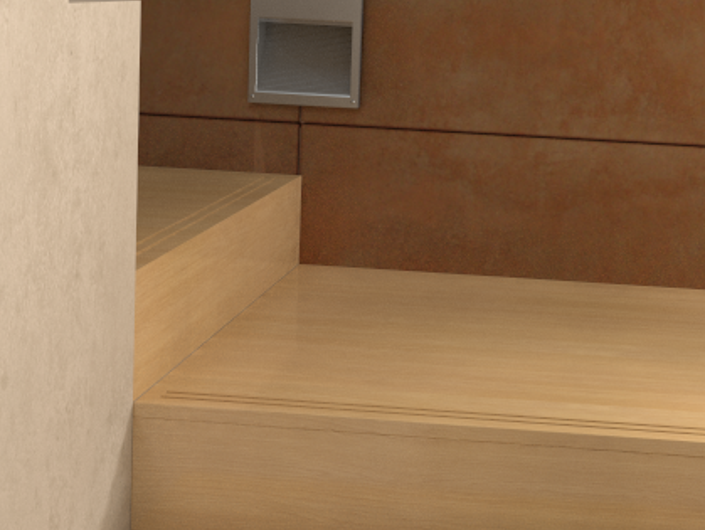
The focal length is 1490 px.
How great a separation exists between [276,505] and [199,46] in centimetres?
122

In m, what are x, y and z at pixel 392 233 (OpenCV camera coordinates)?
(0.08, -0.06, 3.00)

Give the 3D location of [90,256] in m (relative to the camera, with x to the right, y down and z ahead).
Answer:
(-0.32, -0.01, 1.87)

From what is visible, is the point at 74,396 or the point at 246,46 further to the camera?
the point at 246,46

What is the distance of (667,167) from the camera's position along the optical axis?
2870 millimetres

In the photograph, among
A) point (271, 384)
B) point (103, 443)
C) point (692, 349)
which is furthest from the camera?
point (692, 349)

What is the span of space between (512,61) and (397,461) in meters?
1.11

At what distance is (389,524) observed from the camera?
205 cm

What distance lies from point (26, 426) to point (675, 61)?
1.58 metres

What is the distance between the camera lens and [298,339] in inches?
96.2

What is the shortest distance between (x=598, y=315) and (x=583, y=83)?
0.49 metres

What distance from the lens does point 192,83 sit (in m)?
3.02

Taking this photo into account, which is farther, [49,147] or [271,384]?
[271,384]

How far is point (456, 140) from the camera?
9.64ft

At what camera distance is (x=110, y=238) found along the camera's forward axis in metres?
1.94

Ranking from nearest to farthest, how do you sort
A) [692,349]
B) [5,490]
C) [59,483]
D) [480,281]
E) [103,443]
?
1. [5,490]
2. [59,483]
3. [103,443]
4. [692,349]
5. [480,281]

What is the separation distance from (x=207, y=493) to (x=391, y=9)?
1187 millimetres

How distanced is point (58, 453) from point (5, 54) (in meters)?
0.50

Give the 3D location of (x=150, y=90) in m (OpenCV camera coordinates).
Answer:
(-0.40, -0.35, 3.04)

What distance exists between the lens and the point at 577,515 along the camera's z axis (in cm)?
200

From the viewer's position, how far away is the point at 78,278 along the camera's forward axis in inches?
72.4

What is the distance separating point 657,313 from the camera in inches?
106

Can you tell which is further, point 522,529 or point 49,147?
point 522,529
